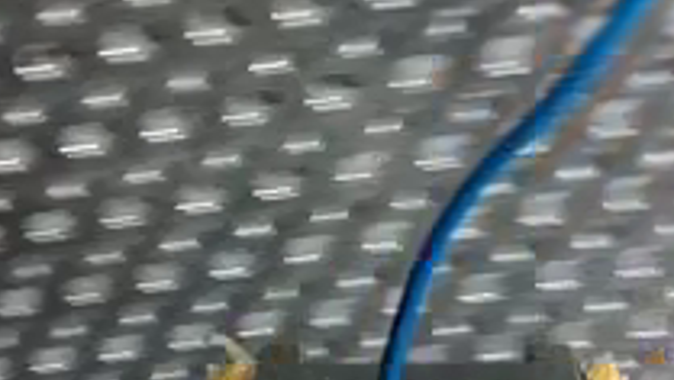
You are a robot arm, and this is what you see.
Operator: how far away is the surface at [601, 62] from the camera in this shot
Roughly is fine.
Robot: The surface at [601, 62] sits 21 cm from the camera.
Operator: How far from the camera would you say the surface at [436, 320] is? Roughly is fine.
Robot: The distance from the camera to the surface at [436, 320] comes out to 25 cm.
Operator: From this vantage point, how far off is the surface at [66, 336]? Roughly is fine.
Robot: The depth of the surface at [66, 336] is 26 cm.
Operator: Where along the depth axis is the surface at [117, 291], counting from the camera? Roughly is fine.
Robot: The camera is separated from the surface at [117, 291] by 25 cm.
